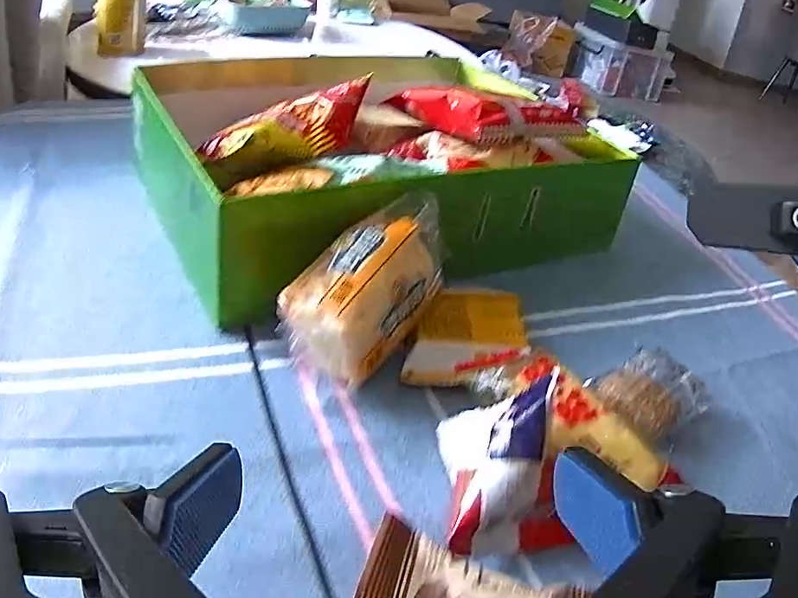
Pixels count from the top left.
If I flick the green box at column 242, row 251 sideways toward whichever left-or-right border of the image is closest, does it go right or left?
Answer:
Left
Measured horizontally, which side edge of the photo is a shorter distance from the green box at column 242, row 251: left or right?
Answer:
Left
